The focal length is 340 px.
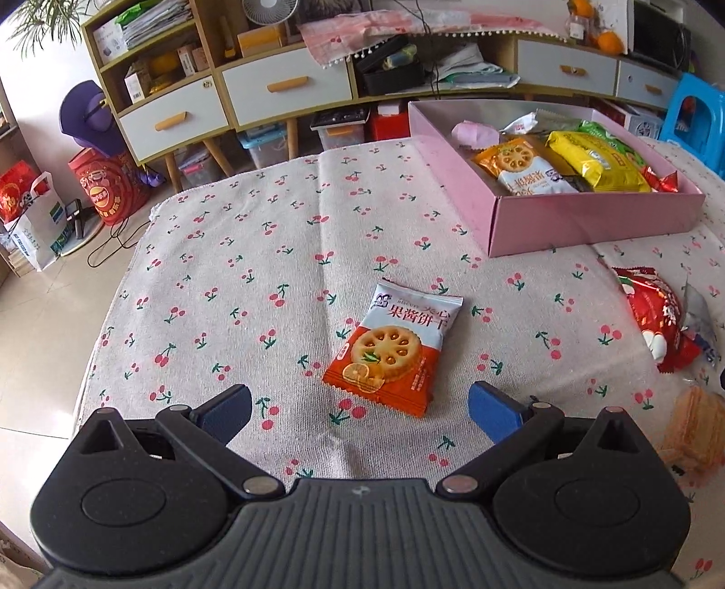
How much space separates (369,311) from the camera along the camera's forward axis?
0.590 feet

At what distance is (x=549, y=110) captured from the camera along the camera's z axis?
293 mm

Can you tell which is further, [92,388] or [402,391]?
[92,388]

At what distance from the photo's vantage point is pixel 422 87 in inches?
33.44

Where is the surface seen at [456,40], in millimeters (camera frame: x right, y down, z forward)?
(314, -872, 808)

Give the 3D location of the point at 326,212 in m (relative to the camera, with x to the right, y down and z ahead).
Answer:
(-0.026, -0.075, 0.259)

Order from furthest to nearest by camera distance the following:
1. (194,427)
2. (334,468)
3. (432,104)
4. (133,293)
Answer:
(432,104) > (133,293) > (334,468) > (194,427)

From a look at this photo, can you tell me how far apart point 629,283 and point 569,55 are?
1149 mm

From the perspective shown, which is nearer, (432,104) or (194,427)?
(194,427)

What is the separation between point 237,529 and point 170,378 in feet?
0.540

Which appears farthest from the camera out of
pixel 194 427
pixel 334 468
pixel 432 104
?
pixel 432 104

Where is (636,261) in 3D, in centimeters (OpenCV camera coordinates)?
(20.6, -3.4, 18.7)

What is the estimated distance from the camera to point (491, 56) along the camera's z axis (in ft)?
2.868

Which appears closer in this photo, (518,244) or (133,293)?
(518,244)

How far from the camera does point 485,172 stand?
0.705ft

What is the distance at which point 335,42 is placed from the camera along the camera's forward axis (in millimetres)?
722

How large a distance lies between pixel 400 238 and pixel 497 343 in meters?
0.101

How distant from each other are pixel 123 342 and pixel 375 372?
18.9 centimetres

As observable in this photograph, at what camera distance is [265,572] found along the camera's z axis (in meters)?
0.037

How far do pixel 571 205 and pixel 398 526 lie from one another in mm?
202

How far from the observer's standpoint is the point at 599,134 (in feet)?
0.774

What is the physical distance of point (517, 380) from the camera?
0.149 metres

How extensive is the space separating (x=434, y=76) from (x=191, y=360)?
1037 millimetres
